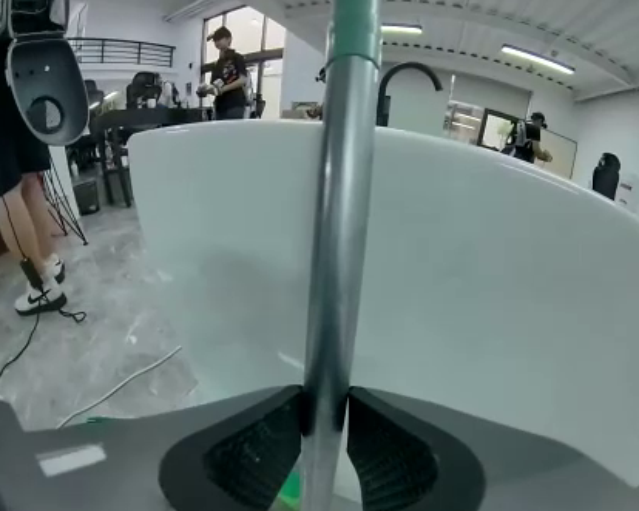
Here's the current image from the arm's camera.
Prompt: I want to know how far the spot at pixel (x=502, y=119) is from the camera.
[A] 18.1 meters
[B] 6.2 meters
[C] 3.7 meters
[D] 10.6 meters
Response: C

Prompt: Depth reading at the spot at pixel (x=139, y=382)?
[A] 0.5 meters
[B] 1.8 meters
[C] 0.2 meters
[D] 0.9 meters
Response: A

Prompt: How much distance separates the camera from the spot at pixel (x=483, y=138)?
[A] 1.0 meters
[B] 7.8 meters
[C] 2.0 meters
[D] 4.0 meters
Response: D

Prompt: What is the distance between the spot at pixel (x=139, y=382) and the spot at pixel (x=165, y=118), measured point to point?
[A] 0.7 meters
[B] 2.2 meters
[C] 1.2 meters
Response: B

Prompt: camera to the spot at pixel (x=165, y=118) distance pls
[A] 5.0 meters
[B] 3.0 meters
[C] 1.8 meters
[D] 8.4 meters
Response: C

